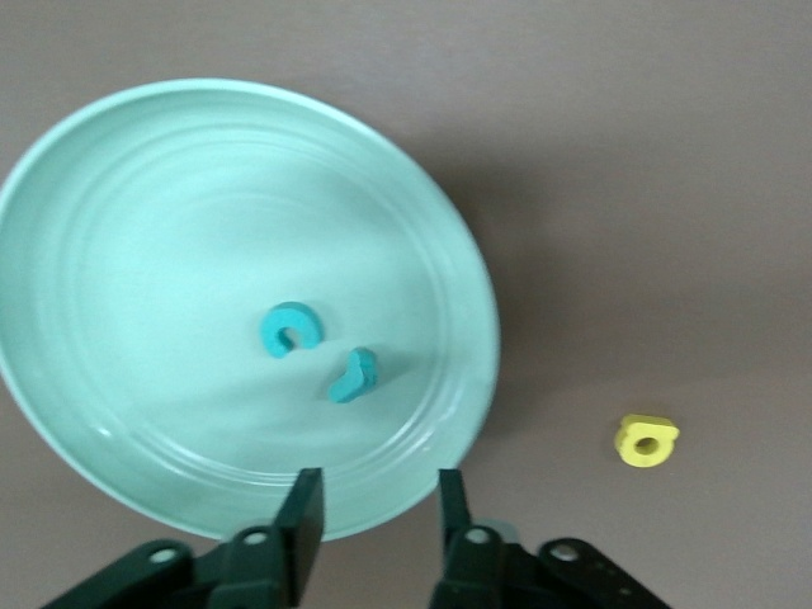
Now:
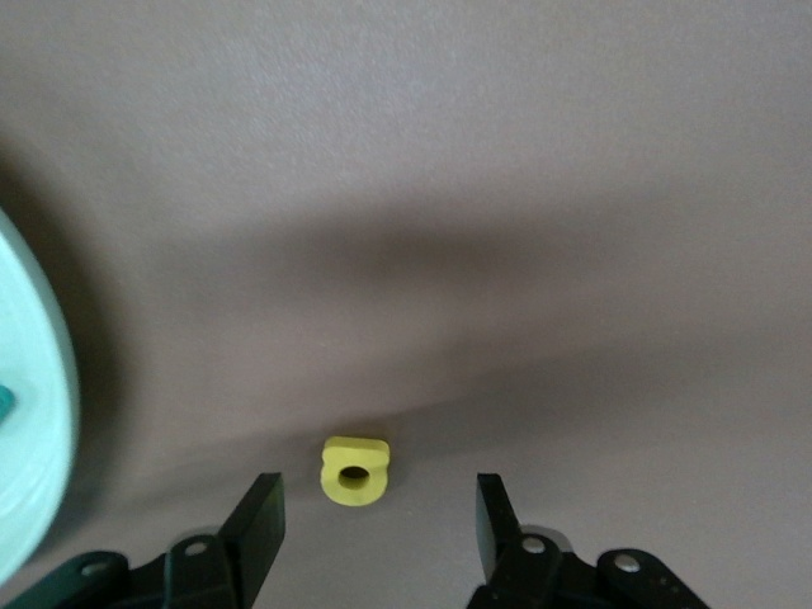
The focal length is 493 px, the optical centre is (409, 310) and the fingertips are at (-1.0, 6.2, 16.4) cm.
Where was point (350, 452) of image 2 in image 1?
[647, 427]
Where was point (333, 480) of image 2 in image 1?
[630, 447]
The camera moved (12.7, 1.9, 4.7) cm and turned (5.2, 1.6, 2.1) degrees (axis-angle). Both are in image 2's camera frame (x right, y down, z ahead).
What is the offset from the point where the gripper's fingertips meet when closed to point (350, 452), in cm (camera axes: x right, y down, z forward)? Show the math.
Match in image 1: (647, 427)
Lens distortion: small
Without the rotation = (647, 427) rotated by (-5.2, -1.6, -2.1) degrees = (641, 465)
Parallax in x = 641 - 350 = 291 px
Pixels from centre = 641 - 409 = 232 px
Depth = (focal length * move right - pixels from centre * move ahead) / parallax = (493 * 12.7 - 232 * 4.7) / 291 = (6261.1 - 1090.4) / 291 = 5170.7 / 291 = 17.8 cm
Right of the camera = (x - centre x) * depth / focal length = (350 - 409) * 17.8 / 493 = -2.1 cm
Down from the camera = (y - centre y) * depth / focal length = (452 - 310) * 17.8 / 493 = 5.1 cm
From the fingertips = (right, down, depth) - fingertips = (-2.1, 5.1, 17.8) - (-1.0, 6.2, 16.4) = (-1.1, -1.1, 1.4) cm
If I closed now, would that point be between the fingertips? maybe
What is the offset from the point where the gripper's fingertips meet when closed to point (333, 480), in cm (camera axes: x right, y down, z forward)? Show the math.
Match in image 1: (630, 447)
Lens distortion: small
Without the rotation = (630, 447) rotated by (-5.2, -1.6, -2.1) degrees = (626, 486)
Parallax in x = 626 - 333 = 293 px
Pixels from centre = 626 - 409 = 217 px
Depth = (focal length * move right - pixels from centre * move ahead) / parallax = (493 * 12.7 - 217 * 4.7) / 293 = (6261.1 - 1019.9) / 293 = 5241.2 / 293 = 17.9 cm
Right of the camera = (x - centre x) * depth / focal length = (333 - 409) * 17.9 / 493 = -2.8 cm
Down from the camera = (y - centre y) * depth / focal length = (480 - 310) * 17.9 / 493 = 6.2 cm
From the fingertips = (right, down, depth) - fingertips = (-2.8, 6.2, 17.9) - (-1.0, 6.2, 16.4) = (-1.8, 0.0, 1.5) cm
If I closed now, would that point be between the fingertips? maybe
